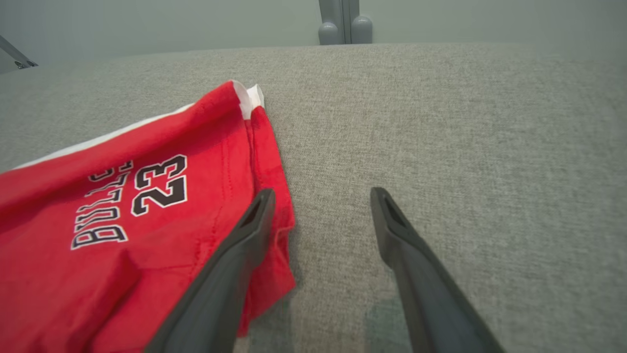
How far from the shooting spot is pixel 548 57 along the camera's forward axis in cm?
13.9

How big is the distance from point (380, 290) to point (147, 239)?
0.335ft

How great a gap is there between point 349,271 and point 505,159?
0.09 meters

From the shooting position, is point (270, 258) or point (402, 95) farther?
point (402, 95)

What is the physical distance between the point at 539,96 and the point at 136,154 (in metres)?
0.22

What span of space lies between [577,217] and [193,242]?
6.19 inches

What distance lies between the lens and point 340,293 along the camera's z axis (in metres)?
0.09

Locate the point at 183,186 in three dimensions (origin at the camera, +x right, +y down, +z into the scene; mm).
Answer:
(-67, 6, 123)

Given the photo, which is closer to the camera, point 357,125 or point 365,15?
point 357,125

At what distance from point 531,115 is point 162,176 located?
192 millimetres

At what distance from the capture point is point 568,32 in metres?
0.31

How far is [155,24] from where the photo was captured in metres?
0.50

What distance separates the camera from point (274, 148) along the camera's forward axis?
0.408 feet

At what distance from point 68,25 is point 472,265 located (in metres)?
0.87

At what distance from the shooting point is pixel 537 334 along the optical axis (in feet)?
0.24

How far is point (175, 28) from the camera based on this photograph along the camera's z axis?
1.650 feet

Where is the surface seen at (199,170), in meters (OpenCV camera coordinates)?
(-0.060, -0.002, 0.127)

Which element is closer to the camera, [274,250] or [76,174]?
[274,250]

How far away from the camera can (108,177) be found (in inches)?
5.18

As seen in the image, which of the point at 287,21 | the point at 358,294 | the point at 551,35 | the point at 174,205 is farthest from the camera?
the point at 287,21

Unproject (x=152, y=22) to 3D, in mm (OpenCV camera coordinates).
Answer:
(-343, -326, 497)

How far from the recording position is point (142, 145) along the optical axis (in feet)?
0.42

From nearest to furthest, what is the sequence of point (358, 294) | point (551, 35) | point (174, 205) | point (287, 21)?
point (358, 294) → point (174, 205) → point (551, 35) → point (287, 21)
